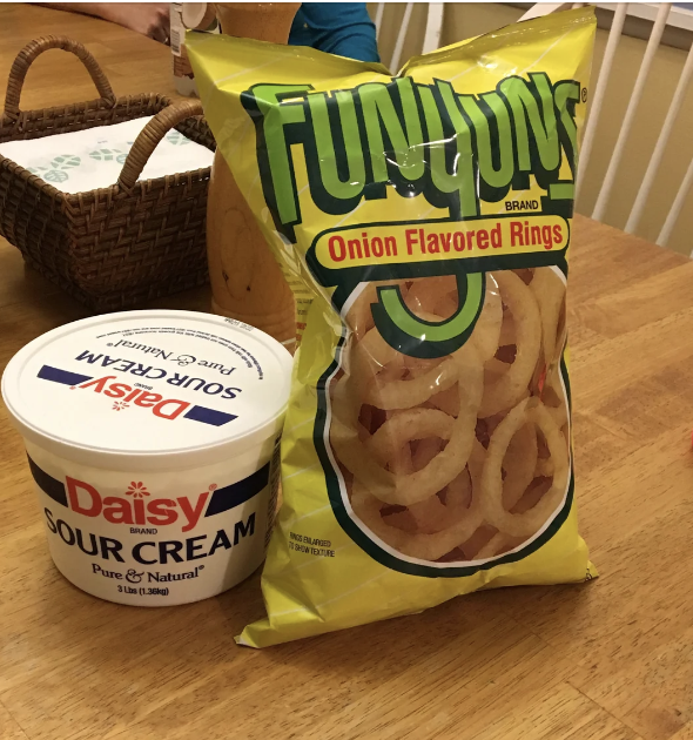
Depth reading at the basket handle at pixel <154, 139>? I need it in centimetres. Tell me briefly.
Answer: 95.2 cm or so.
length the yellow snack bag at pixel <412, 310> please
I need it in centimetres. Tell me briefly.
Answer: I'd say 31.8 cm.
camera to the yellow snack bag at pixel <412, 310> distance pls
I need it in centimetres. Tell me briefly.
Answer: The camera is 75.1 cm from the yellow snack bag at pixel <412, 310>.
